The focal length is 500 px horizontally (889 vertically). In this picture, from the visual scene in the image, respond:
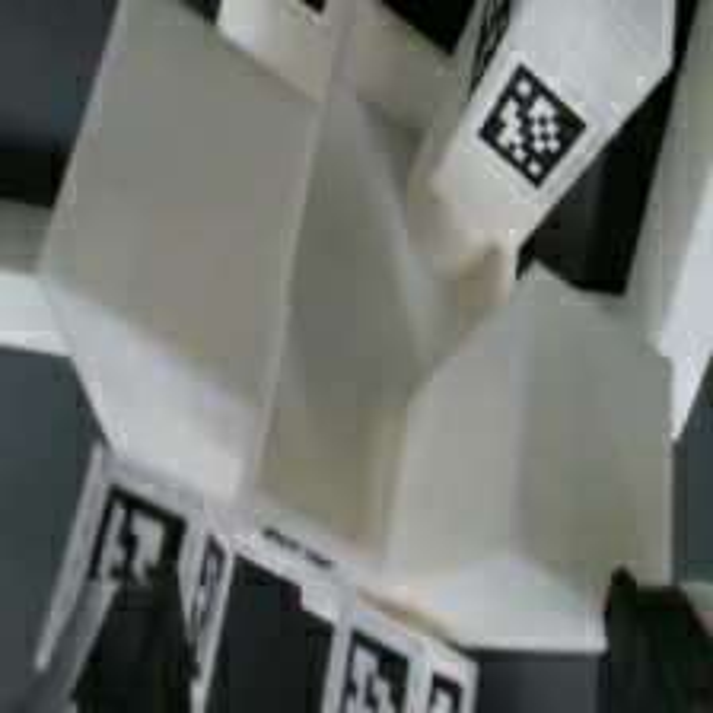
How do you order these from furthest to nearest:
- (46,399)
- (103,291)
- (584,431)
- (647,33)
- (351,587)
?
1. (46,399)
2. (351,587)
3. (647,33)
4. (584,431)
5. (103,291)

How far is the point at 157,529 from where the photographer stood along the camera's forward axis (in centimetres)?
12.1

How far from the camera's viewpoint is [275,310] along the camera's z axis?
0.243 feet

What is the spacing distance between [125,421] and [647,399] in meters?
0.10

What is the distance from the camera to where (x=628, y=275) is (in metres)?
0.21

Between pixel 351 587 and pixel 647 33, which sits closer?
pixel 647 33

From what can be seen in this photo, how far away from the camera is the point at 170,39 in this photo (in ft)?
0.25

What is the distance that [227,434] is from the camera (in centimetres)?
8.2

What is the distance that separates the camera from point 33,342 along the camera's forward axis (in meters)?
0.20

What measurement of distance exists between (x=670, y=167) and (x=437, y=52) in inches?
3.50

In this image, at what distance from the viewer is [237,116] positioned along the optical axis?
0.251 ft

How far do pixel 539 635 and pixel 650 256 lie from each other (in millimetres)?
127

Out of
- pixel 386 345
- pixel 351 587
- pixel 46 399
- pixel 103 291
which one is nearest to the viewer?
pixel 103 291

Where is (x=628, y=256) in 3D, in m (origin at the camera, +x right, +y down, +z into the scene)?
(0.109, -0.022, 0.206)

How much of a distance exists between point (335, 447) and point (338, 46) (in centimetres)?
7.9

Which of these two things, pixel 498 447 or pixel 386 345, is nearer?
pixel 498 447

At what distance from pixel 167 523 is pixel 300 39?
78 mm

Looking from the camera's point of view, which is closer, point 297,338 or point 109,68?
point 109,68

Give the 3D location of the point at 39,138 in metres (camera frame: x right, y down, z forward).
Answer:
(-0.128, -0.048, 0.200)

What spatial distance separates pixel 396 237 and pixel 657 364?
0.315 ft

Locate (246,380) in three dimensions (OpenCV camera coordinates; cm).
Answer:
(-1.6, 0.2, 7.1)

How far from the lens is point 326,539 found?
0.14 m

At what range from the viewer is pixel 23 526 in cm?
27.6
